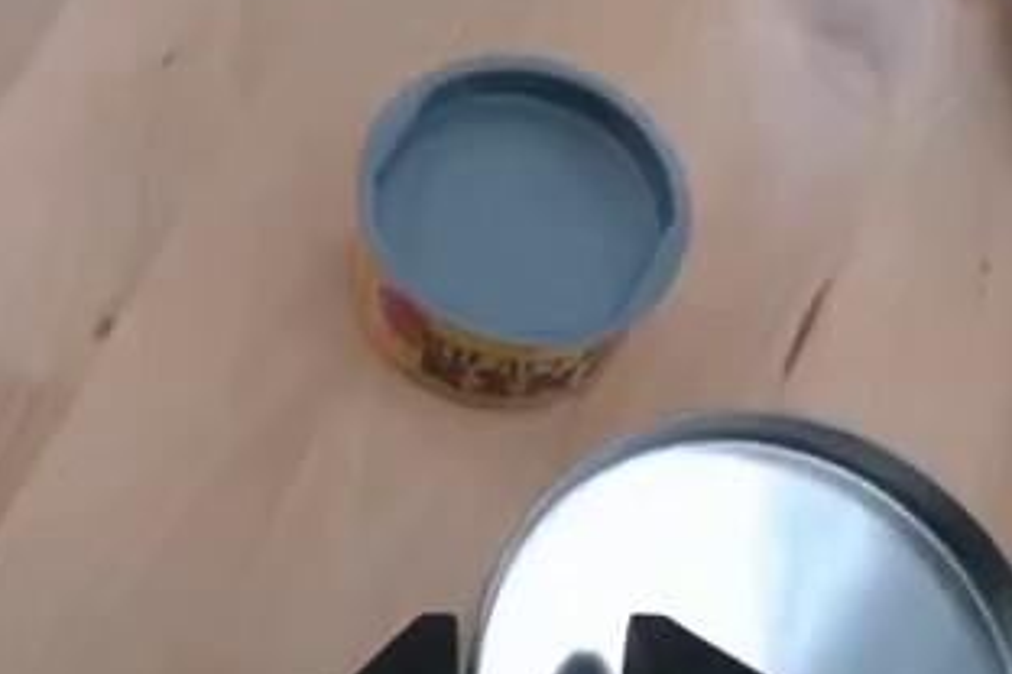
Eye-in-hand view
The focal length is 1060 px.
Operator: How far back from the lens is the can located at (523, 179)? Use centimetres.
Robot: 20.8
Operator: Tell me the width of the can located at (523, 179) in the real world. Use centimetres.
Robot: 6.2
